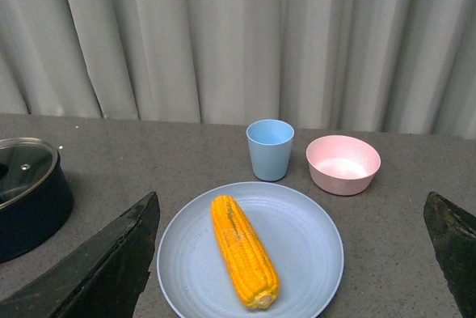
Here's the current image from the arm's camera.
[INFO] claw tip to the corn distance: 27.0 centimetres
